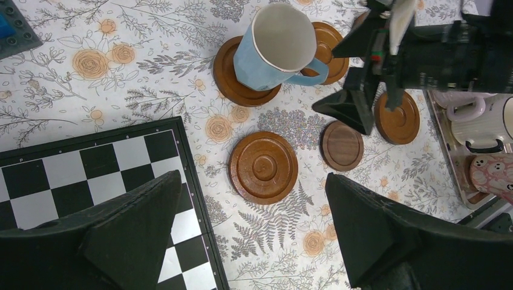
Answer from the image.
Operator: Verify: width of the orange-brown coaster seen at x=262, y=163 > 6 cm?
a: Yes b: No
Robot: a
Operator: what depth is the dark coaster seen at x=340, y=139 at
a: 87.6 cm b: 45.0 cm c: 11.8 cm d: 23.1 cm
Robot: b
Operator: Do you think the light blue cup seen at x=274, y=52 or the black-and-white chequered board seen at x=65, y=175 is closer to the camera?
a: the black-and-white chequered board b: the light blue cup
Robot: a
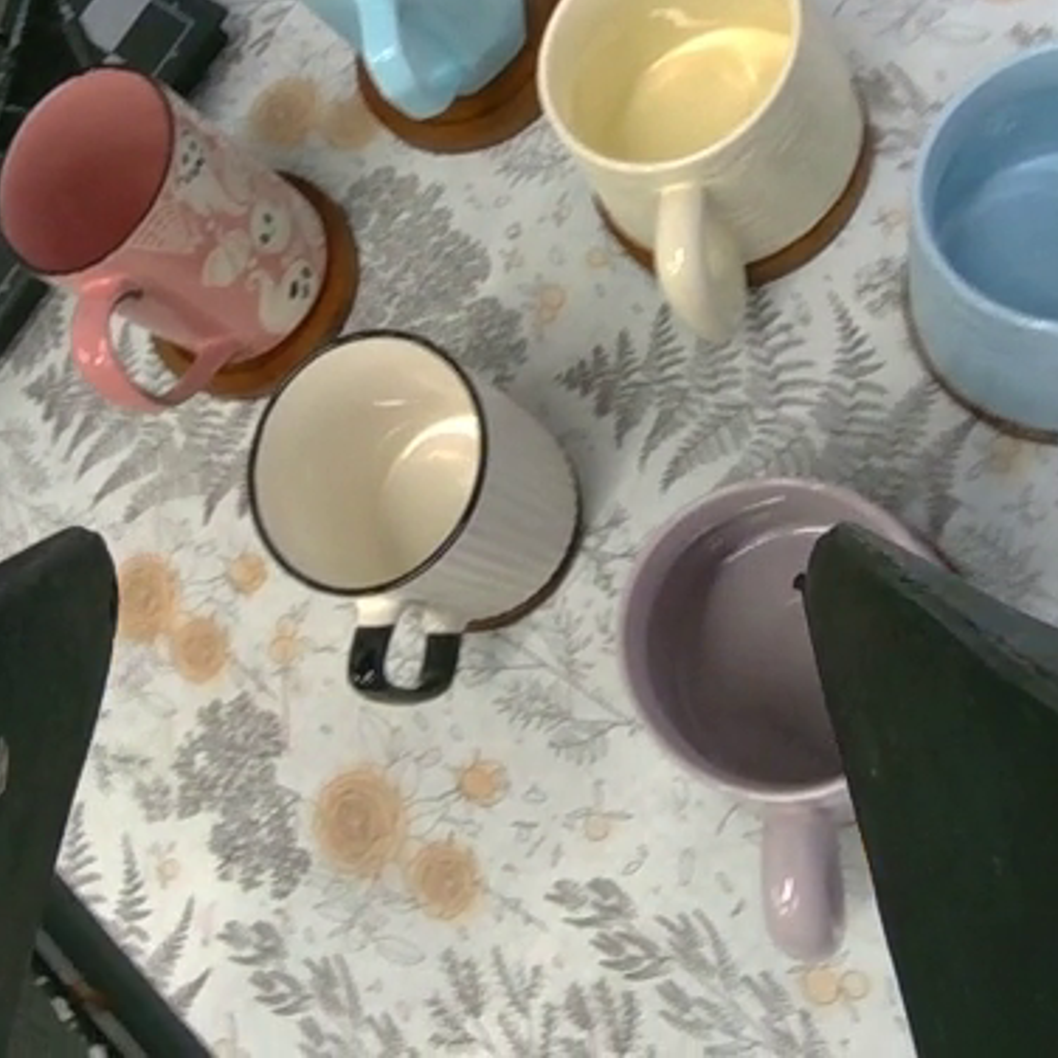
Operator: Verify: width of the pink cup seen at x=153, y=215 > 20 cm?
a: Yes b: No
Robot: b
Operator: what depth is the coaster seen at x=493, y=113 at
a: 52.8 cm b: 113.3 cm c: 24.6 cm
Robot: a
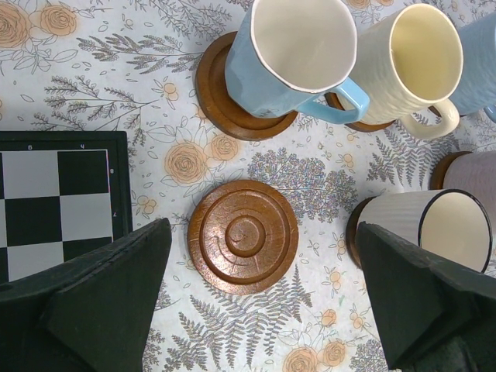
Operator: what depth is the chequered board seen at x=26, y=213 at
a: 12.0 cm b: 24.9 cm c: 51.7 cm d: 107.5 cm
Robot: b
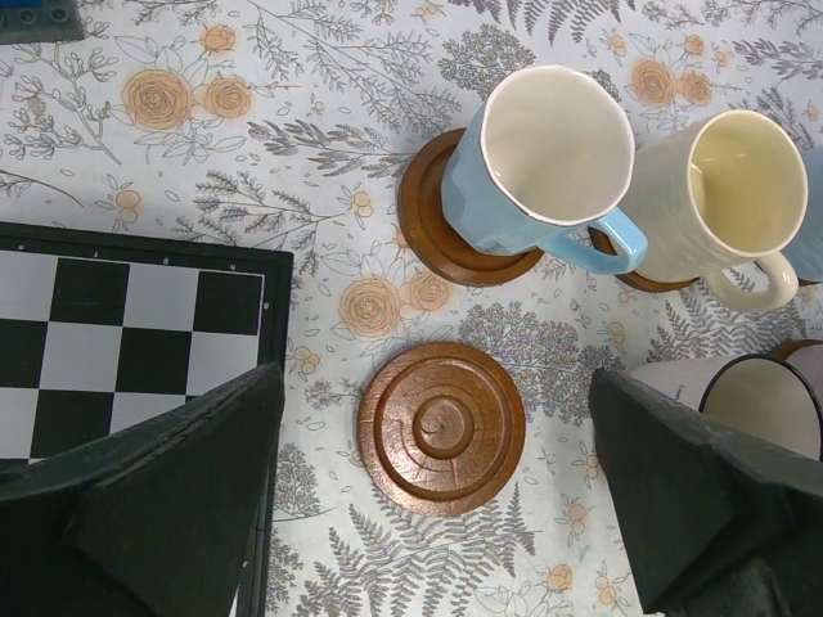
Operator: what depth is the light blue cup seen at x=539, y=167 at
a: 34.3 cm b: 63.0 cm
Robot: a
